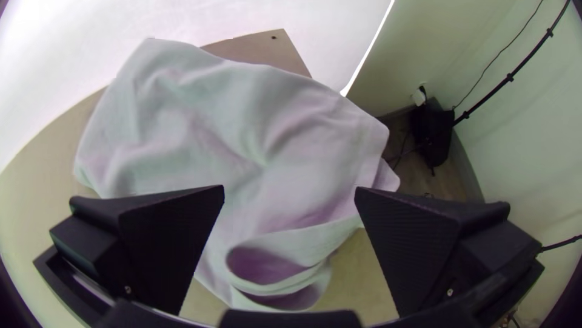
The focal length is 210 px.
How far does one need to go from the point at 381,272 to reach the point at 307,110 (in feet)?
0.56

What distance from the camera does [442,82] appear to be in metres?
0.98

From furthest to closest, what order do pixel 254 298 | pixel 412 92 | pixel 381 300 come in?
pixel 412 92 → pixel 381 300 → pixel 254 298

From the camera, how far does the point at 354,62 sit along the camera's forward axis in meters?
0.53

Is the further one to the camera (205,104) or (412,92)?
(412,92)

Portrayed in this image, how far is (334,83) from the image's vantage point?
2.002 feet

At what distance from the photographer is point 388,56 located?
55.8cm

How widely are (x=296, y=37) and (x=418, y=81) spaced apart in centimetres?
75.9

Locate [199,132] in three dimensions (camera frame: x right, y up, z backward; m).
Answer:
(-0.072, 0.005, -0.154)

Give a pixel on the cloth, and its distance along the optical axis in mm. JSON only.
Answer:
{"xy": [242, 140], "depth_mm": 154}

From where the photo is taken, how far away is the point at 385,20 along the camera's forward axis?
399 millimetres

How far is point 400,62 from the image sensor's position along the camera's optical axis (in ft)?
2.03

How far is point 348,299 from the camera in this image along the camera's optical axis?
14.7cm

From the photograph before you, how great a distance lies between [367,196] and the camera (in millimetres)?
93

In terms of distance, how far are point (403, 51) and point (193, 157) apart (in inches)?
26.17

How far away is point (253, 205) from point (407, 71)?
0.80 m

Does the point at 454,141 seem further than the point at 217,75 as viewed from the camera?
Yes

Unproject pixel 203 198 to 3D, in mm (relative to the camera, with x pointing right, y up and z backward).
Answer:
(-38, -26, -83)
